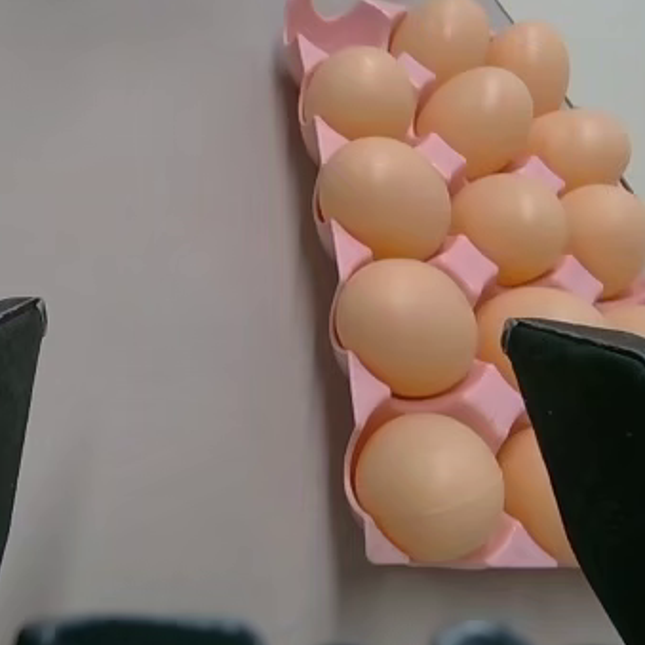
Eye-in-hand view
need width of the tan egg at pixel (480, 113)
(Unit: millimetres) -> About 39mm.
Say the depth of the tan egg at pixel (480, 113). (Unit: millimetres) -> 281mm or so.
